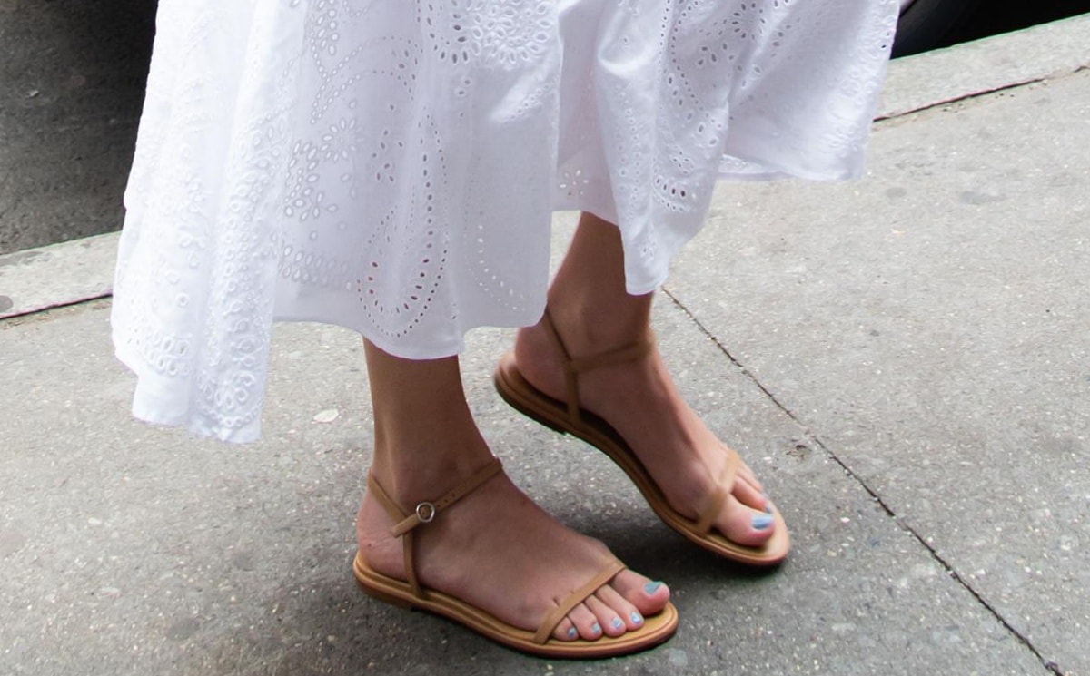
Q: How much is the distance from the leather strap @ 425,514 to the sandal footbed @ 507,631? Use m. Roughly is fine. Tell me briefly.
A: ~0.1 meters
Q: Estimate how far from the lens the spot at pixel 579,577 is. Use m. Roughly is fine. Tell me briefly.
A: Close to 1.5 meters.
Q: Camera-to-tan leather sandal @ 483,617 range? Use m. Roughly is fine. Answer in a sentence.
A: Its depth is about 1.5 meters.
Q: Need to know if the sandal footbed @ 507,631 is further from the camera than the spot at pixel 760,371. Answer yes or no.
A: No.
